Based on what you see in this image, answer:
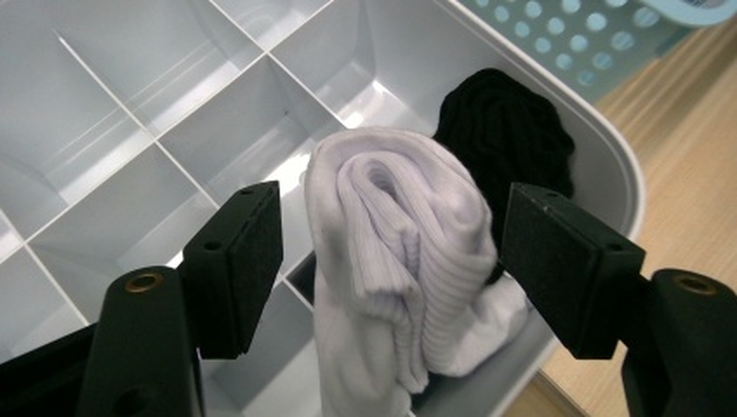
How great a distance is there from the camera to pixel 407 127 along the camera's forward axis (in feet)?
0.712

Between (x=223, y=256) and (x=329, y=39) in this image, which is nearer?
(x=223, y=256)

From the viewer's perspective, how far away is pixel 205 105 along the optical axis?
6.39 inches

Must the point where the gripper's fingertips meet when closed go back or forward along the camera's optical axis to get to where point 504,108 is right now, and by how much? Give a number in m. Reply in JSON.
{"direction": "forward", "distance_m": 0.037}

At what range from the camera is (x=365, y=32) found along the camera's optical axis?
0.203m

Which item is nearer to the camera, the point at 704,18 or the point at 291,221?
the point at 704,18

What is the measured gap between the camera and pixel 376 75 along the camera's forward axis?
0.223m

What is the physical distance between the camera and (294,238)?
20.0 cm

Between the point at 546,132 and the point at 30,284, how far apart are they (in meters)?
0.223

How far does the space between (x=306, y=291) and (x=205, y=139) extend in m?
0.089

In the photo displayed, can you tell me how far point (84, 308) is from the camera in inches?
5.59

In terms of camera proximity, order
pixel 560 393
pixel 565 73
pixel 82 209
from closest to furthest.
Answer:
pixel 82 209 → pixel 560 393 → pixel 565 73

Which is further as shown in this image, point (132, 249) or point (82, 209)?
point (132, 249)

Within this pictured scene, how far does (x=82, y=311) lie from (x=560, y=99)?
0.644 ft

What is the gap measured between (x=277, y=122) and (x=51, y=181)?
12.6 cm

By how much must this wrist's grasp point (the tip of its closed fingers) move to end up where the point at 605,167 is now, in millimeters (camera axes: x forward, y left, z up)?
(31, -80, 18)

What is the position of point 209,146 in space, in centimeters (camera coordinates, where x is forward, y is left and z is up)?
(18.5, 7.8, 3.1)

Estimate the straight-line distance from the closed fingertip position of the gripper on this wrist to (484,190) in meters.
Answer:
0.049

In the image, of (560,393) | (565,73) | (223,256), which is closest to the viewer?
(223,256)

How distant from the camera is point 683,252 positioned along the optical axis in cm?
20.5

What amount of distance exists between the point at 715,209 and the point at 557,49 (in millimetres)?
128

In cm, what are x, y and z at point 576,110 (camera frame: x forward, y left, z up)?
(14.1, -7.8, 3.7)

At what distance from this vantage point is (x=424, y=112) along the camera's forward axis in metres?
0.213

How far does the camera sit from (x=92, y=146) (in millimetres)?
213

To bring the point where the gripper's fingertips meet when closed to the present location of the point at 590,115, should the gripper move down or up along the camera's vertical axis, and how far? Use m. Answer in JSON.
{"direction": "up", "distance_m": 0.037}

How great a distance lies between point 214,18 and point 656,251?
263mm

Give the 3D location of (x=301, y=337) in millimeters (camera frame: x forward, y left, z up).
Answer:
(188, 33, -64)
